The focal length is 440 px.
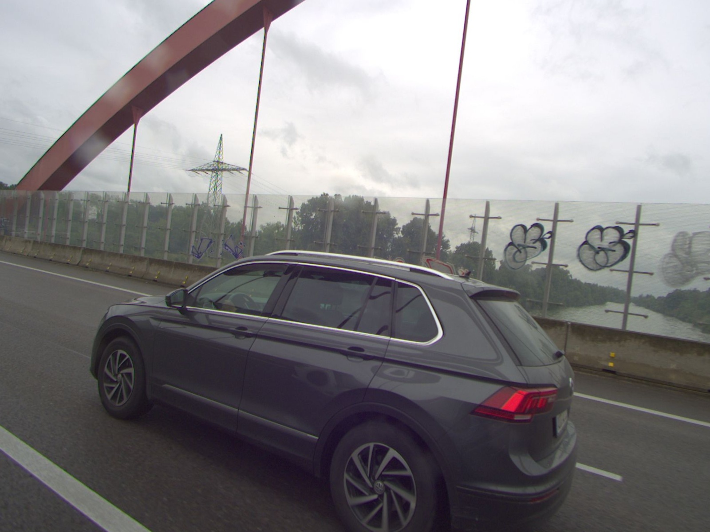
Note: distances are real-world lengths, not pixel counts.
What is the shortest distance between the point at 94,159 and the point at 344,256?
1680 inches

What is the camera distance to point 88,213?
26301 mm

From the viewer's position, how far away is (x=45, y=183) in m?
30.9

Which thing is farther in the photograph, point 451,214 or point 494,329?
point 451,214

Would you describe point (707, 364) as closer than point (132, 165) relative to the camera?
Yes

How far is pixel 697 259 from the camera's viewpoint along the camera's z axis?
10.4 m

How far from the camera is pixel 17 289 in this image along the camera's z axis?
468 inches

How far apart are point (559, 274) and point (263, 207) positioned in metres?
11.8

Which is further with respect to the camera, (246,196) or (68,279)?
(246,196)

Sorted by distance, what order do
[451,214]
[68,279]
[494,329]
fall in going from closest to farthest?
[494,329] → [451,214] → [68,279]

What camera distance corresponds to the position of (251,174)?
20878mm

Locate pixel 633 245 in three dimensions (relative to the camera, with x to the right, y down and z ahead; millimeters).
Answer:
(7197, -494, 11143)

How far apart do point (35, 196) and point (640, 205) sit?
3668 cm

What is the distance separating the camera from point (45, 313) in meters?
8.80

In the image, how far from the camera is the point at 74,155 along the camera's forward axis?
95.2 feet

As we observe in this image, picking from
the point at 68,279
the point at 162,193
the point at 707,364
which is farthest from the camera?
the point at 162,193

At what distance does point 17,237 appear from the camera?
2866cm

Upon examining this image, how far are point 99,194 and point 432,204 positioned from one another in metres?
20.4

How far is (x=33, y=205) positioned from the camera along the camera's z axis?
3279 cm

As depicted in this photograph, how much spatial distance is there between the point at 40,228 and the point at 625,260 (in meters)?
33.4

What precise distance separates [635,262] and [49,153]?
34.9 metres

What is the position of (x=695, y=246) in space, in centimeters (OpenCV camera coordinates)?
(826, -45, 1044)

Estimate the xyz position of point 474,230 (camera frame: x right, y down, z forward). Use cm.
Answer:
(369, -104, 1340)
